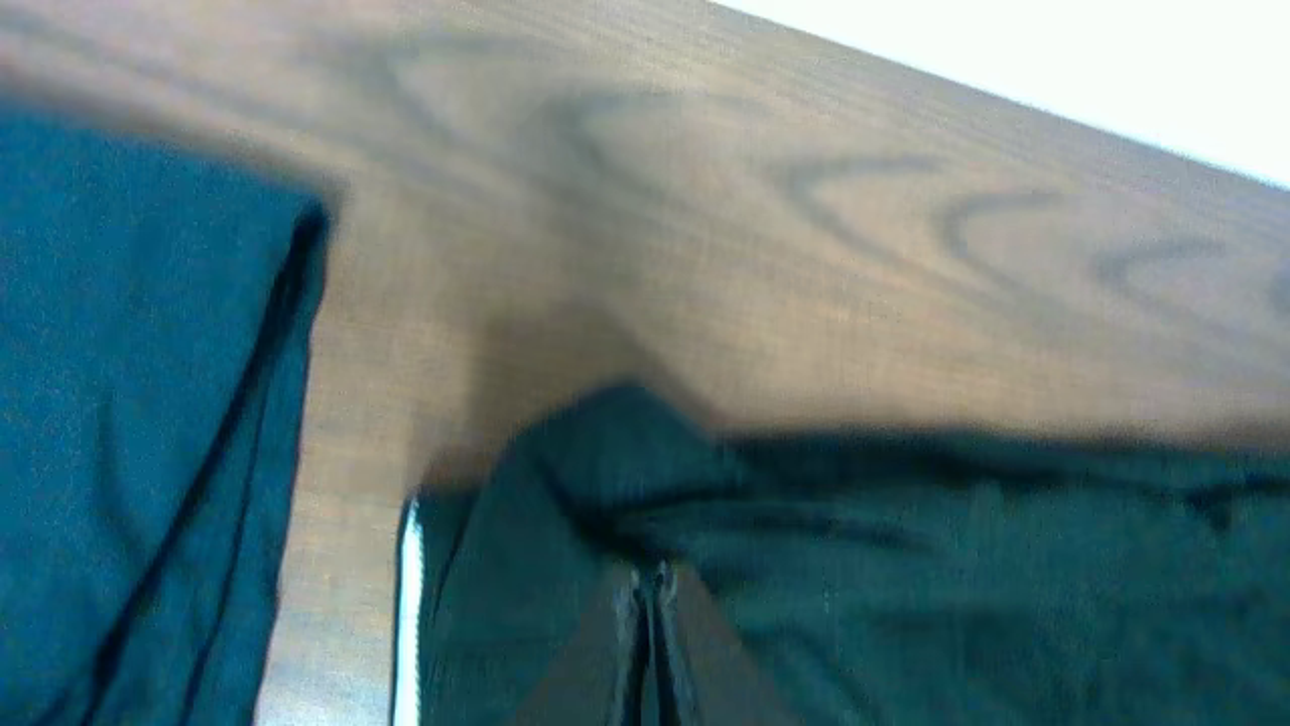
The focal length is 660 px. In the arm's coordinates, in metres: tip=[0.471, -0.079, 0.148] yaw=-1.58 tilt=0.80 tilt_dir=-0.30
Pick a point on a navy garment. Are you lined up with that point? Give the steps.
Navy garment: at (164, 249)
Where the gripper would land if it went straight down: (526, 577)
Gap right in the image ≈ -0.124 m
Gap up in the image ≈ 0.098 m
Image right, in the arm's axes = (cos(yaw), sin(yaw)) = (cos(-1.58), sin(-1.58)) = (-0.009, -1.000)
Image up, in the arm's axes = (-sin(yaw), cos(yaw)) = (1.000, -0.009)
Move = gap right · image right + gap up · image up = -0.124 · (-0.009, -1.000) + 0.098 · (1.000, -0.009) = (0.099, 0.123) m
Goal = tip + move = (0.471, -0.079) + (0.099, 0.123) = (0.570, 0.044) m
Distance to move = √(0.099² + 0.123²) = 0.158 m
Lined up (within 0.02 m)? 0.158 ≥ 0.02, so no
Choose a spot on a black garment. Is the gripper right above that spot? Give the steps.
Black garment: at (964, 577)
Where the gripper would land if it went straight down: (526, 577)
Gap right in the image ≈ 0.191 m
Gap up in the image ≈ 0.002 m
Image right, in the arm's axes = (cos(yaw), sin(yaw)) = (cos(-1.58), sin(-1.58)) = (-0.009, -1.000)
Image up, in the arm's axes = (-sin(yaw), cos(yaw)) = (1.000, -0.009)
Move = gap right · image right + gap up · image up = 0.191 · (-0.009, -1.000) + 0.002 · (1.000, -0.009) = (0.000, -0.191) m
Goal = tip + move = (0.471, -0.079) + (0.000, -0.191) = (0.471, -0.270) m
Distance to move = √(0.000² + (-0.191)²) = 0.191 m
Lined up (within 0.02 m)? 0.191 ≥ 0.02, so no
